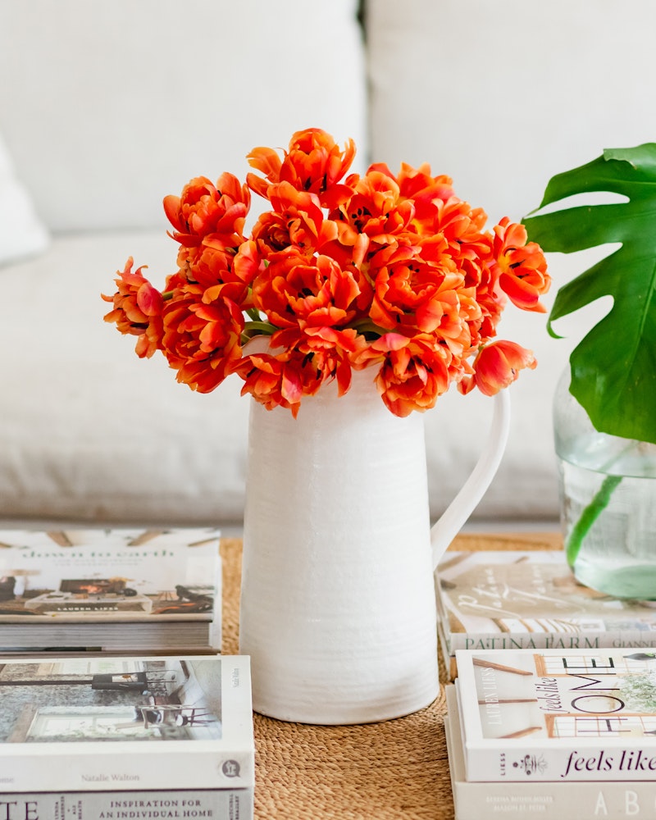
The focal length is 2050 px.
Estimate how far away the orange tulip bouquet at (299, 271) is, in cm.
148.7
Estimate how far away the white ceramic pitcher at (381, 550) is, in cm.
155.1
